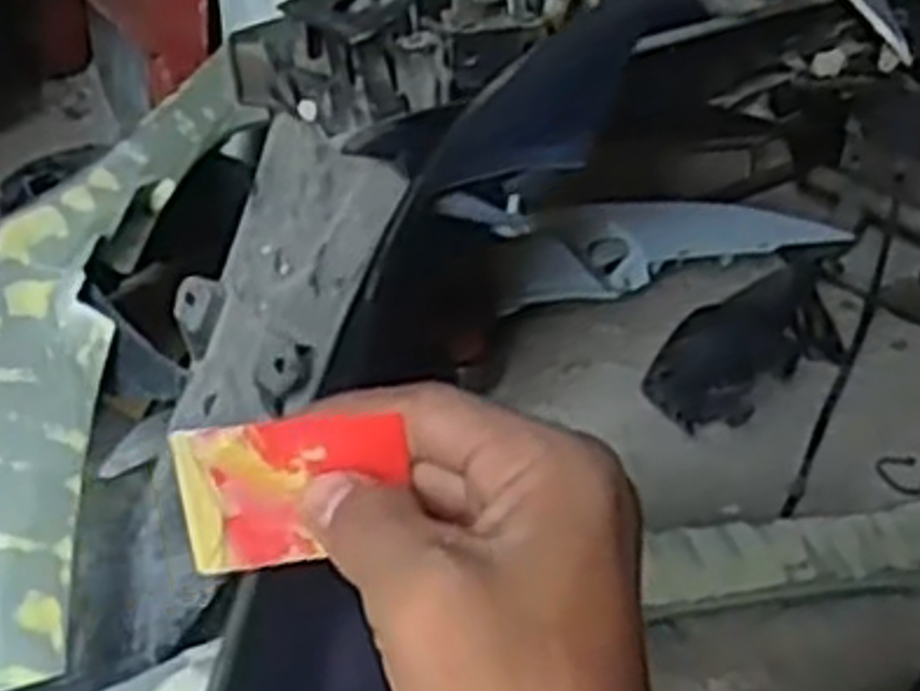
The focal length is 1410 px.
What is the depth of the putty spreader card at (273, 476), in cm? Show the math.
Edges: (181, 505), (410, 473)
Physical size ≈ 5.9 cm
Size in pixels = √((410 - 181)² + (505 - 473)²) = 231 px
Distance from the camera = focal length × physical size / size in pixels = 1410 × 5.9 / 231 = 36.0 cm
